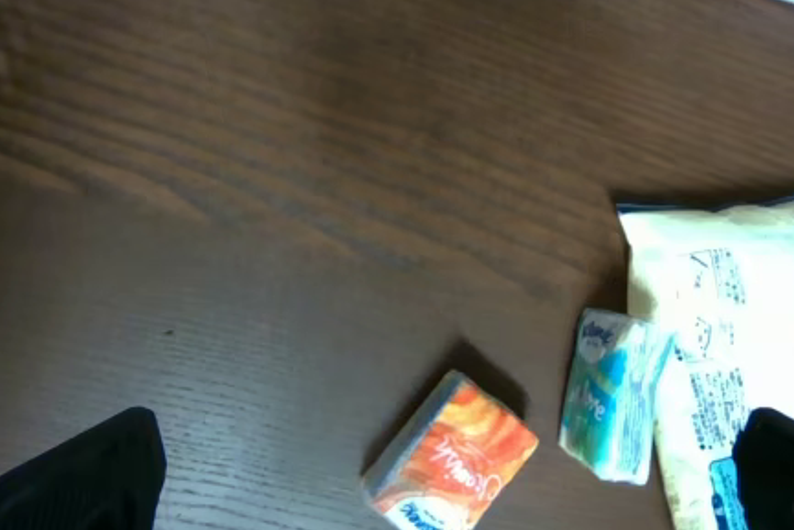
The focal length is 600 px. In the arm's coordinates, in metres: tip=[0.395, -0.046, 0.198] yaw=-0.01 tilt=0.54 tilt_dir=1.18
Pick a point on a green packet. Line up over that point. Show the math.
Green packet: at (620, 343)
Going straight down, the gripper lands at: (350, 317)
Error right in the image ≈ 0.119 m
Error up in the image ≈ -0.008 m
Image right, in the arm's axes = (cos(yaw), sin(yaw)) = (cos(-0.01), sin(-0.01)) = (1.000, -0.010)
Image up, in the arm's axes = (-sin(yaw), cos(yaw)) = (0.010, 1.000)
Move = error right × image right + error up × image up = 0.119 × (1.000, -0.010) + (-0.008) × (0.010, 1.000) = (0.119, -0.009) m
New position = tip + move = (0.395, -0.046) + (0.119, -0.009) = (0.514, -0.055) m
Distance to move = √(0.119² + (-0.009)²) = 0.119 m
Lined up to begin with (within 0.02 m)? 0.119 ≥ 0.02, so no
